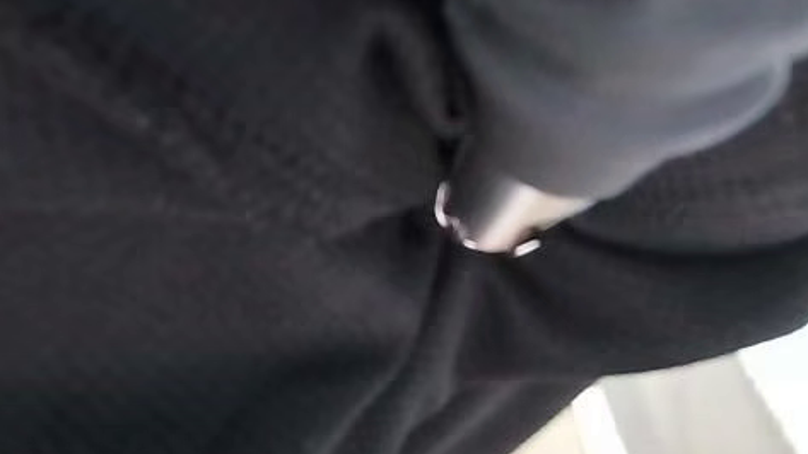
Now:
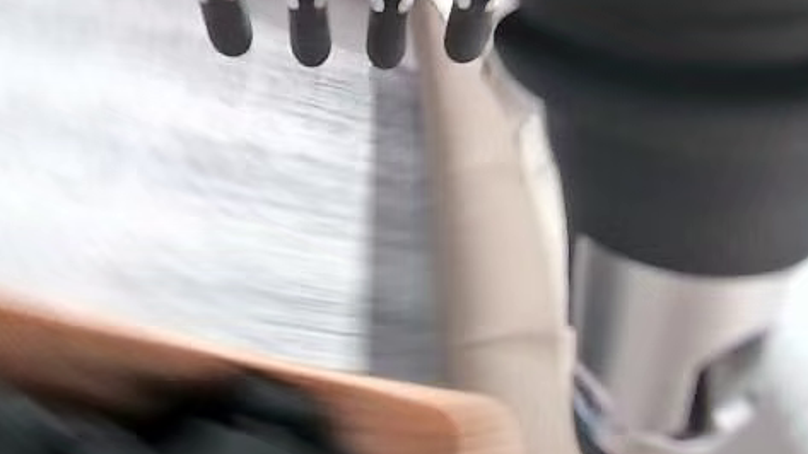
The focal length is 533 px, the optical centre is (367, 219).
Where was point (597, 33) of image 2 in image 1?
on the gripper
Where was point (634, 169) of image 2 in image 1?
moved
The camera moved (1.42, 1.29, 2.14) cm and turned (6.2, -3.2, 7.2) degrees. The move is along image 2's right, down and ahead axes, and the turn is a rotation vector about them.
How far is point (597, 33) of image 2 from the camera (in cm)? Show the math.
Same point in image 1: it moves with the camera, so can't triangulate
Depth ≈ 6.2 cm
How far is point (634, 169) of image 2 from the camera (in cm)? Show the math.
Same point in image 1: it moved, so can't triangulate
Depth ≈ 7.2 cm
